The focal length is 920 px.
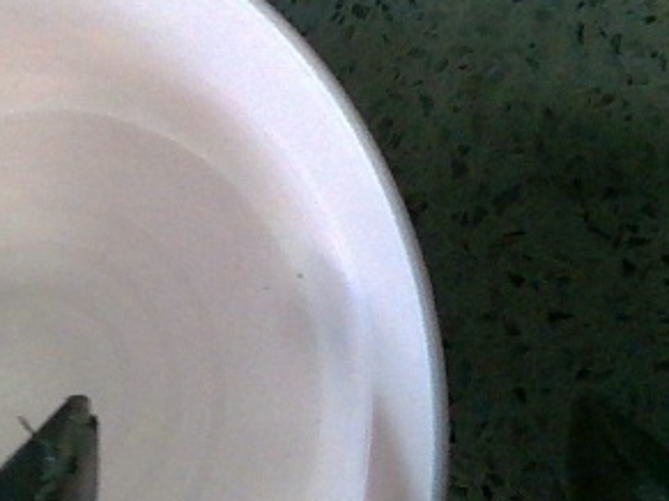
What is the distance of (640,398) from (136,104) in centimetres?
7.9

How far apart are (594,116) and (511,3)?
20 millimetres

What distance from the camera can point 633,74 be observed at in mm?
128

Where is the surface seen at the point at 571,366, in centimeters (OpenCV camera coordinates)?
(3.1, 1.5, 12.5)

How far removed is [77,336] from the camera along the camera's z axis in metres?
0.128

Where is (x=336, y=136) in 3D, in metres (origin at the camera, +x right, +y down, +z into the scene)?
(0.000, -0.010, 0.082)

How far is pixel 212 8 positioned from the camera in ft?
0.291

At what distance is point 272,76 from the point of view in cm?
9.1

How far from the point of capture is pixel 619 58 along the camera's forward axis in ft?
0.421

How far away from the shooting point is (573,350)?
12.5 centimetres

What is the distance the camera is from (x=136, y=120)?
13.0 centimetres

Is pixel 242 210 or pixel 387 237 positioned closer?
pixel 387 237

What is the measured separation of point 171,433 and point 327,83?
6.4 centimetres

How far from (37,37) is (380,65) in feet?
0.157

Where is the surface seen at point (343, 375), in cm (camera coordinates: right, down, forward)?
(0.1, 1.7, 12.3)

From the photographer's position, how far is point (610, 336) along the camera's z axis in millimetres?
125

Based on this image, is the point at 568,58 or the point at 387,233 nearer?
the point at 387,233

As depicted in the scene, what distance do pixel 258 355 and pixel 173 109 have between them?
36 millimetres

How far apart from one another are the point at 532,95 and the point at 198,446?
0.219ft

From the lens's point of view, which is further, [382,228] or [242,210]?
[242,210]

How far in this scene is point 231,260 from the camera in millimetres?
127
